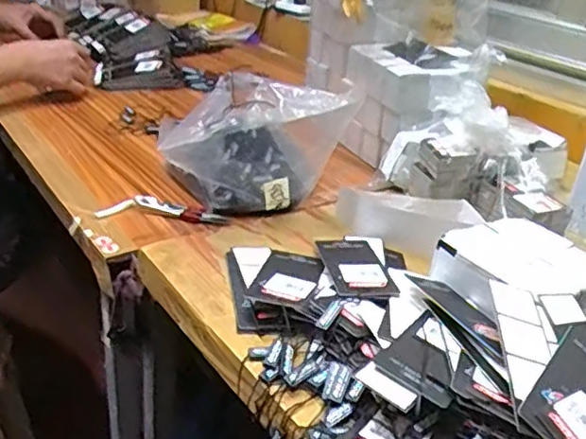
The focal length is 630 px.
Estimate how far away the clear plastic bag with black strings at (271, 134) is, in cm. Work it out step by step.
Edge pixels: (157, 135), (342, 134)
True span ≈ 18.2 cm
Span in pixels = √((342 − 157)² + (135 − 134)²) = 185 px
Depth = focal length × true span / span in pixels = 630 × 18.2 / 185 = 62.0 cm
